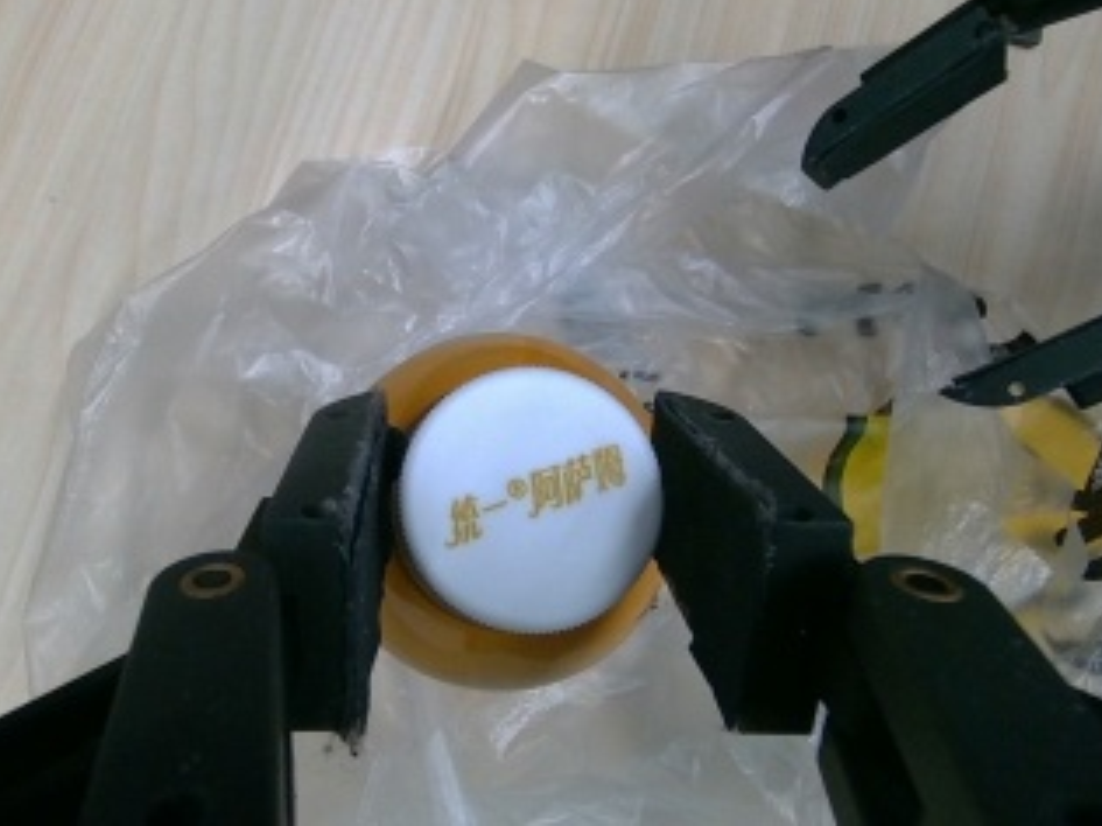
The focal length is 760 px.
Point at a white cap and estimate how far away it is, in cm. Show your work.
Pixel: (530, 488)
Edges: (530, 369), (530, 631)
Size in pixels = 631 − 369 = 262 px
Physical size ≈ 3.1 cm
Distance from the camera = focal length × physical size ÷ size in pixels = 760 × 3.1 ÷ 262 = 9.0 cm
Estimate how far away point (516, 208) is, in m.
0.225
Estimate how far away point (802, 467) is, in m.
0.240
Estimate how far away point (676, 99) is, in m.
0.228
